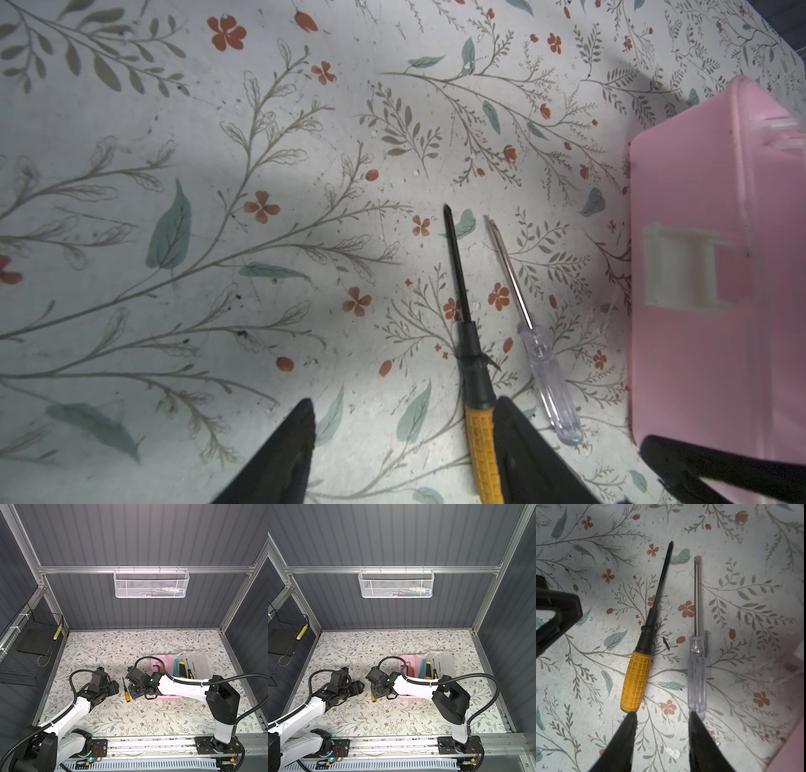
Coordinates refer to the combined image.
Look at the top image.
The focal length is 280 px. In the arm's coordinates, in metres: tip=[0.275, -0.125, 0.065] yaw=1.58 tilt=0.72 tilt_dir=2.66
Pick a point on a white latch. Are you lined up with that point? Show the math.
White latch: pixel (680, 269)
Spot straight below the gripper: (359, 376)
Gap right in the image ≈ 0.190 m
Gap up in the image ≈ 0.052 m
Image right, in the arm's axes = (cos(yaw), sin(yaw)) = (cos(1.58), sin(1.58)) = (-0.009, 1.000)
Image up, in the arm's axes = (-sin(yaw), cos(yaw)) = (-1.000, -0.009)
Move = gap right × image right + gap up × image up = 0.190 × (-0.009, 1.000) + 0.052 × (-1.000, -0.009) = (-0.054, 0.190) m
Target = tip + move = (0.275, -0.125) + (-0.054, 0.190) = (0.221, 0.065) m
Distance to move = √((-0.054)² + 0.190²) = 0.198 m
Lined up (within 0.02 m)? 0.198 ≥ 0.02, so no
